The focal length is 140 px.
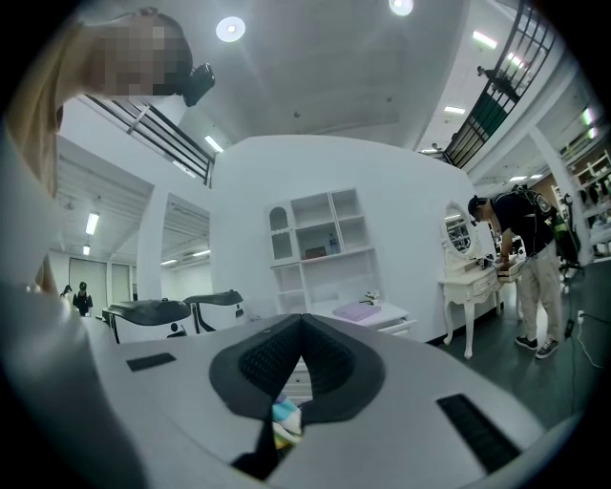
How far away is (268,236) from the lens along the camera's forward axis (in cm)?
143.8

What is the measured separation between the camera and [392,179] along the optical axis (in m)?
1.620

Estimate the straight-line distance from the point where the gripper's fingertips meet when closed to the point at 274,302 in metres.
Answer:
1.714

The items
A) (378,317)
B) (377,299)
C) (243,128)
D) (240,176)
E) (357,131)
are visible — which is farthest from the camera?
(357,131)

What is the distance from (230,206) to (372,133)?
6.580 m

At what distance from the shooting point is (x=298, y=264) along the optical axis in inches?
52.96

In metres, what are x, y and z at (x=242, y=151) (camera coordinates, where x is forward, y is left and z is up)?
(2.334, 1.151, 1.737)

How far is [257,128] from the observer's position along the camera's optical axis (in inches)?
169.08

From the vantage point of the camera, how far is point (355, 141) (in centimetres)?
185.2

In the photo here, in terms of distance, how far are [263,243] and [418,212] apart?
199.1 cm

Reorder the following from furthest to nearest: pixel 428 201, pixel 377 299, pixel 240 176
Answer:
pixel 240 176 > pixel 428 201 > pixel 377 299

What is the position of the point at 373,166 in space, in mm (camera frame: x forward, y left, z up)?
(1712, -960, 1044)

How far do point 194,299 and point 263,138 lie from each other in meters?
2.749

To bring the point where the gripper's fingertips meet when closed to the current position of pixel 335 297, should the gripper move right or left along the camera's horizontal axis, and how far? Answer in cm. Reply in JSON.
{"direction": "right", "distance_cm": 36.0}

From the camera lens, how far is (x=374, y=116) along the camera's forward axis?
170.07 inches

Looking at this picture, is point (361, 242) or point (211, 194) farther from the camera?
point (211, 194)

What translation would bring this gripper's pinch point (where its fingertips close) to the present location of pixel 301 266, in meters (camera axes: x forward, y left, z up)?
(1.230, 0.011, -0.167)

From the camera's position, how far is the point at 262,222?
1.900m

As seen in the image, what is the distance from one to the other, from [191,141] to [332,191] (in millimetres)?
2944

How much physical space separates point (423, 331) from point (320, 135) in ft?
21.670

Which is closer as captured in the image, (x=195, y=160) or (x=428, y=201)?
(x=428, y=201)

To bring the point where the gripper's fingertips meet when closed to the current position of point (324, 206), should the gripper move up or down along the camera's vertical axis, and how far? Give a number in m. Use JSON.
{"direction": "up", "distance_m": 0.489}

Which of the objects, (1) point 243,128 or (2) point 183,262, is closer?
(1) point 243,128

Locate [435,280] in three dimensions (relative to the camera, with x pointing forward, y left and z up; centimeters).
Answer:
(128.6, -152.4, -42.4)

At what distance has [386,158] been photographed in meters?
1.695

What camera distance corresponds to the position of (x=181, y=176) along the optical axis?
167.5 cm

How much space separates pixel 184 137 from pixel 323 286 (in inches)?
137.77
